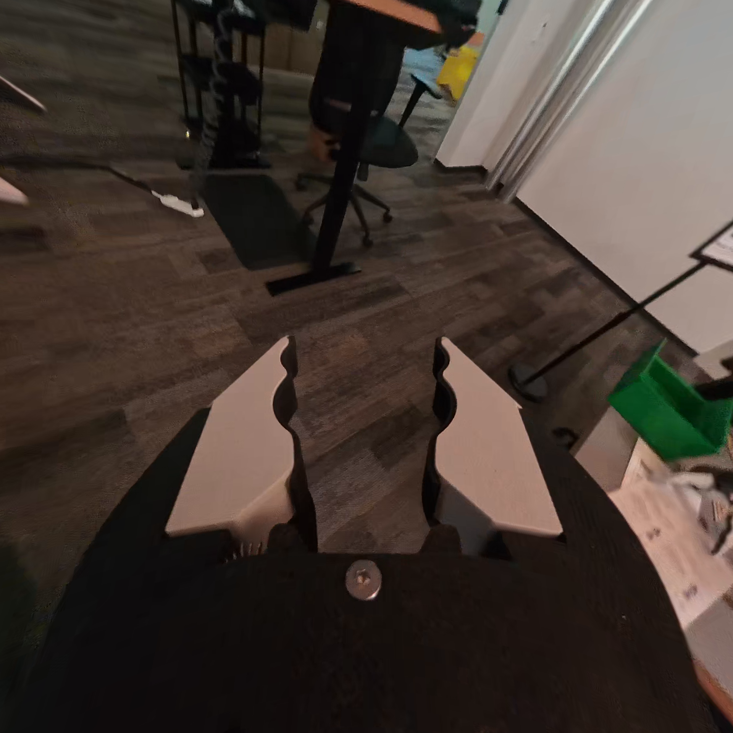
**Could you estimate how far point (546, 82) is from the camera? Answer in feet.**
8.4 feet

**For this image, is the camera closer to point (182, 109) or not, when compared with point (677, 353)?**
Yes

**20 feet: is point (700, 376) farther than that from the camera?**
No

